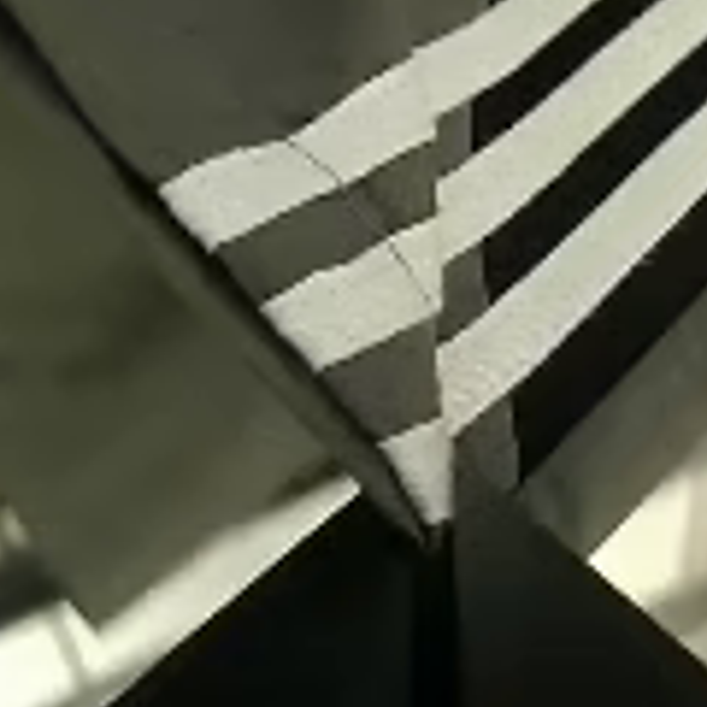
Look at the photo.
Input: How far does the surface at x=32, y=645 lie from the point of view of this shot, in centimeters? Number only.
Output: 32.8
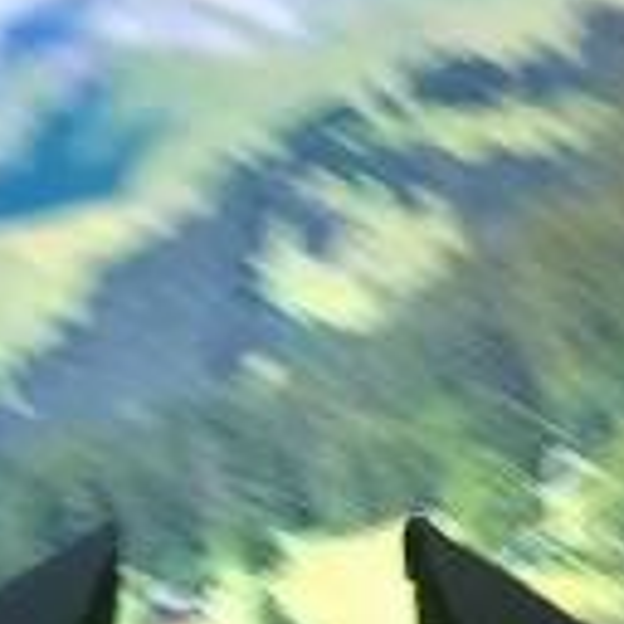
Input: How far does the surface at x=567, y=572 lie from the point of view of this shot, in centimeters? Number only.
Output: 42.1
